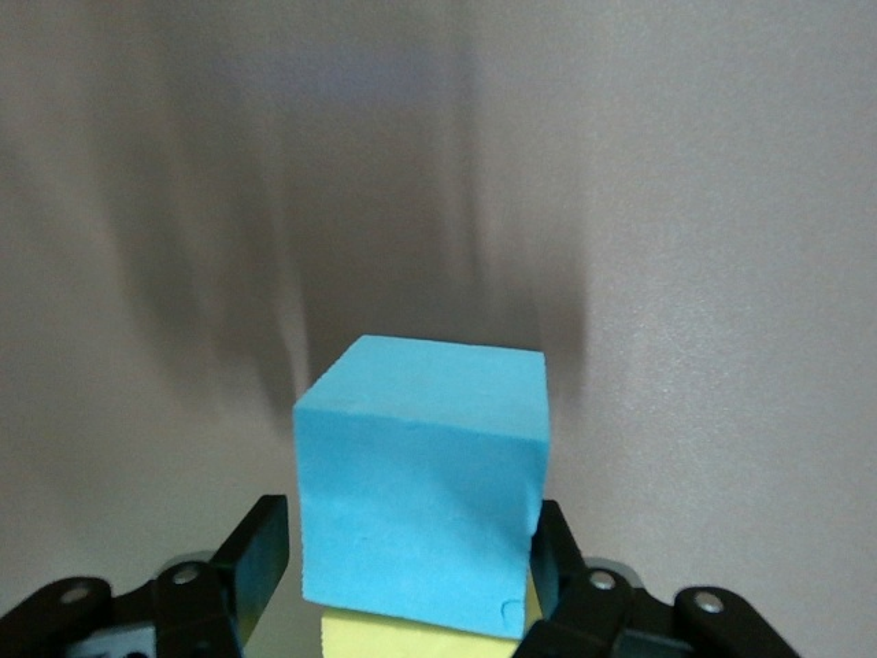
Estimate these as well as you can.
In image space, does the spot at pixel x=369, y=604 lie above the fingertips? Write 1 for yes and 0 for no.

0

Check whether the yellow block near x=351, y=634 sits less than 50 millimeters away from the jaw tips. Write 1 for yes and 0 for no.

1

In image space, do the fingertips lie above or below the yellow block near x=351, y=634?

above

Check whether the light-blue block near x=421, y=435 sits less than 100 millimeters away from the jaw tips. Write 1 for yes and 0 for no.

1

